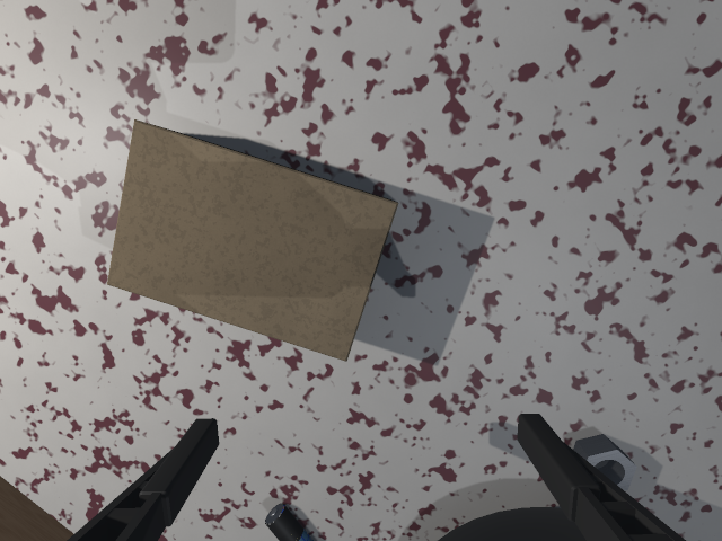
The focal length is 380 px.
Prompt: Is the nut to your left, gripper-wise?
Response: No.

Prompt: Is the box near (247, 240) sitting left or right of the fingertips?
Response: left

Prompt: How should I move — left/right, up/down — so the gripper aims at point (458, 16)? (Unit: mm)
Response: right by 43 and up by 160

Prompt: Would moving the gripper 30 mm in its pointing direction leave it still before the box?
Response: Yes.

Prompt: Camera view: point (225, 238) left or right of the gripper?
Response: left

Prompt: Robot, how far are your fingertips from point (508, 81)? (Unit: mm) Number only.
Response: 166

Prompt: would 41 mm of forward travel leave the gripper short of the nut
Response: Yes.

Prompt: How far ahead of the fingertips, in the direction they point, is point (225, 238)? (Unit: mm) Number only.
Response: 50

